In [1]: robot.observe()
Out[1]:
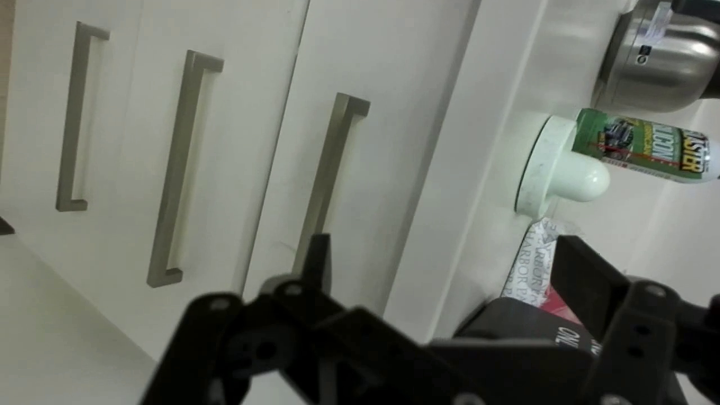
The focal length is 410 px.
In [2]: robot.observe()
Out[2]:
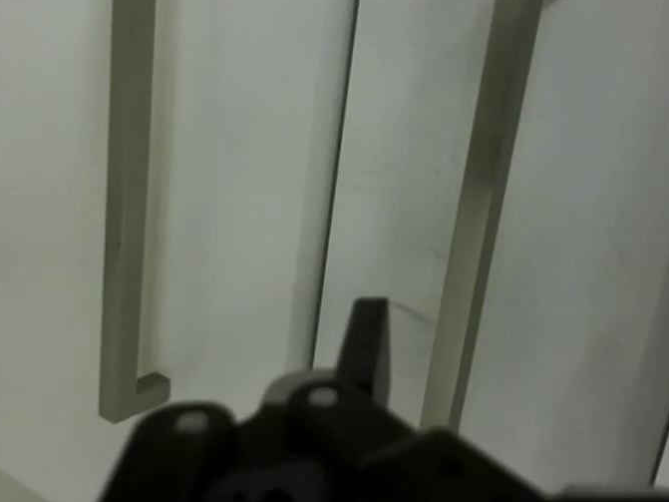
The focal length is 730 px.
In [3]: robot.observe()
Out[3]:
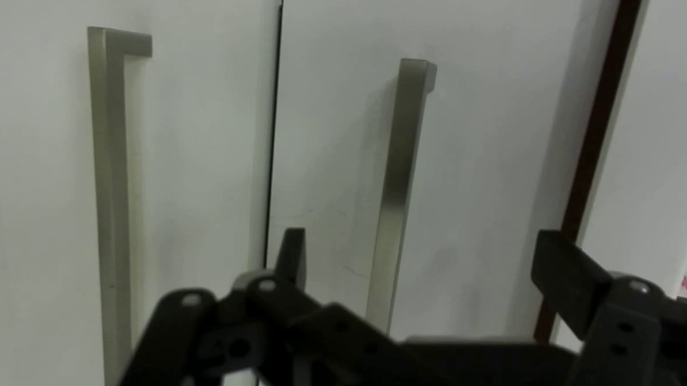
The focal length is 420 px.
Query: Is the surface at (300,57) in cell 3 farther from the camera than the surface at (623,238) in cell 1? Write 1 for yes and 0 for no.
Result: 0
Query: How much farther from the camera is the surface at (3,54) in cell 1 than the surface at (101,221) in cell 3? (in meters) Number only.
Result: 0.434
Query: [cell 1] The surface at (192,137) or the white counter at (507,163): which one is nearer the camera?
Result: white counter at (507,163)
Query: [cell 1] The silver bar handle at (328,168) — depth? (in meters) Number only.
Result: 0.327
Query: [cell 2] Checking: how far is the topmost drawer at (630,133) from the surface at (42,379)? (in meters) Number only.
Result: 0.386
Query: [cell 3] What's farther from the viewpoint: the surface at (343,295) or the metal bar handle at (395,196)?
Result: surface at (343,295)
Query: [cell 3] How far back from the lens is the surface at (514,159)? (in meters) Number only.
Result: 0.213
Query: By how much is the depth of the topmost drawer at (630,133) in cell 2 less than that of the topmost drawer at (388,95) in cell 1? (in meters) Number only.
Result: 0.089
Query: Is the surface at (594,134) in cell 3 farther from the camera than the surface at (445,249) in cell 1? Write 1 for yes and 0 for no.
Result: 0
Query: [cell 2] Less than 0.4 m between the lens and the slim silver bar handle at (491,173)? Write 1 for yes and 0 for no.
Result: 1
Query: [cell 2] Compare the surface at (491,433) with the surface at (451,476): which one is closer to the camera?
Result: surface at (451,476)
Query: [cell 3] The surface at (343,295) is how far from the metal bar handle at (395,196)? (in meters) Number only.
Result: 0.088
